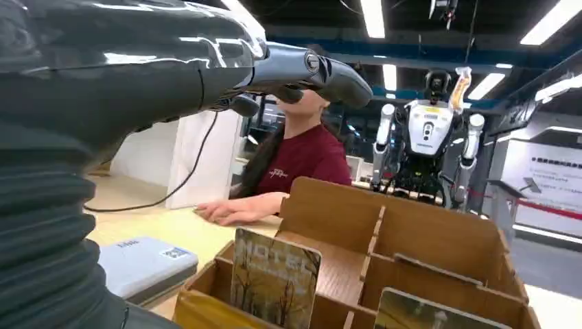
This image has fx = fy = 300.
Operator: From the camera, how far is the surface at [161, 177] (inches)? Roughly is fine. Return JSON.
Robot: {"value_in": 32}
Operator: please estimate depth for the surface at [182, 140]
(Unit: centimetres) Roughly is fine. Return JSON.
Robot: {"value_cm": 59}
